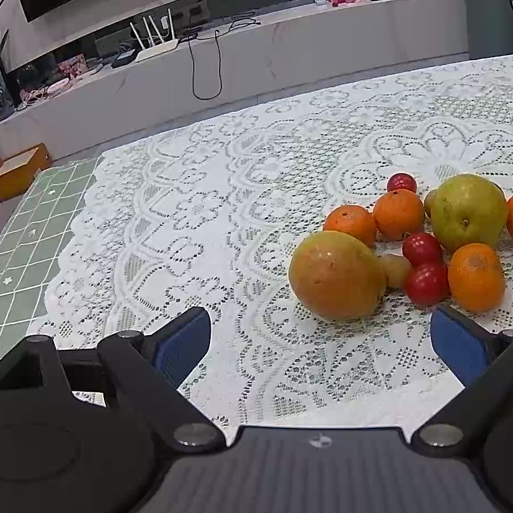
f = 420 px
**Question:** Pick the item nearer the photo's left edge: the mango or the green pear?
**Answer:** the mango

**Question:** If the image were flipped left-to-right, on which side of the green pear would the mango be, right or left?
**Answer:** right

